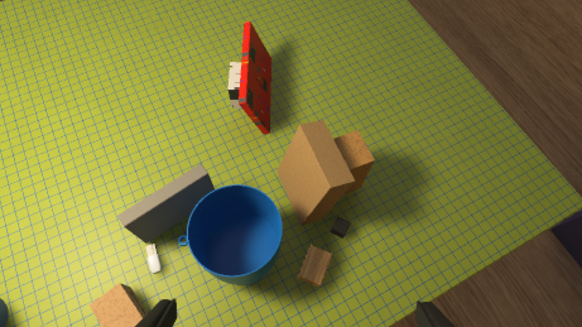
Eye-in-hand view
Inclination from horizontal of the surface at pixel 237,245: 0°
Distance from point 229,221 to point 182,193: 3 inches
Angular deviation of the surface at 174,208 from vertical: 0°
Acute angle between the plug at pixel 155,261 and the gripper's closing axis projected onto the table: 67°
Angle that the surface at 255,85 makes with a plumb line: 21°
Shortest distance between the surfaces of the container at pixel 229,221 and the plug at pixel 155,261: 2 inches
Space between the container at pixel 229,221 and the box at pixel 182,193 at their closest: 1 inch
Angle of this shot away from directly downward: 26°
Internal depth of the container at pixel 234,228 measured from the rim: 4 inches
